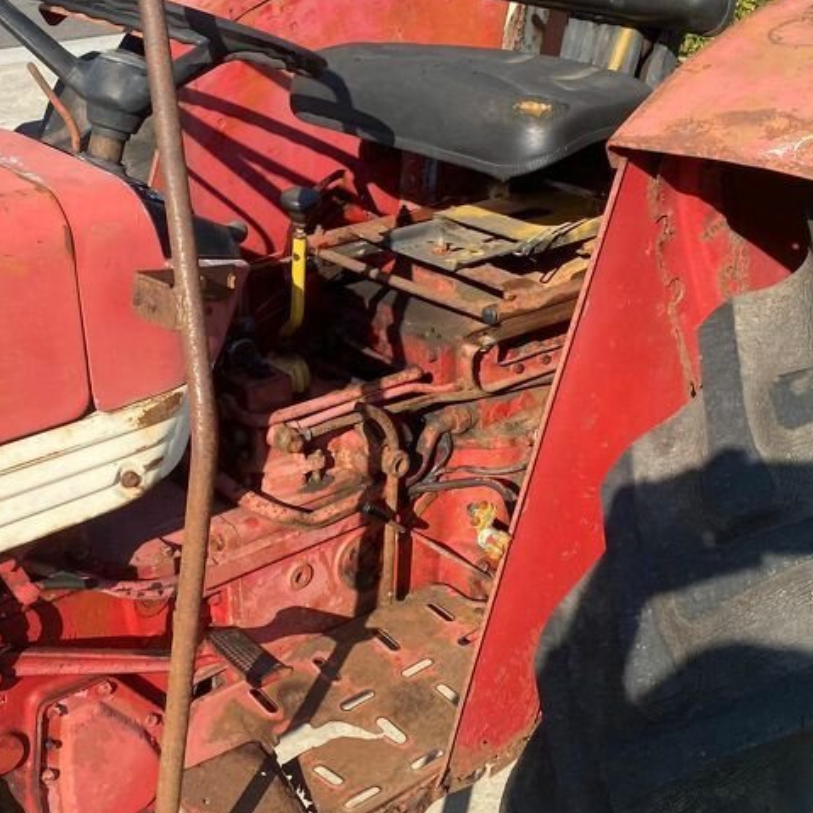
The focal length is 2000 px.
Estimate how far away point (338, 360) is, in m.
2.692
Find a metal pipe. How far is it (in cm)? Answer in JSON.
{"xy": [196, 350], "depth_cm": 182.2}
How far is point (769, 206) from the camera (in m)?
2.190
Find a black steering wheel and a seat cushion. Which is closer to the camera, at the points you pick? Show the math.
Black steering wheel: pixel (117, 9), depth ≈ 216.9 cm
Seat cushion: pixel (467, 102), depth ≈ 255.4 cm
Comparison: 216.9 < 255.4
Answer: black steering wheel
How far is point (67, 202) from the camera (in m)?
1.939
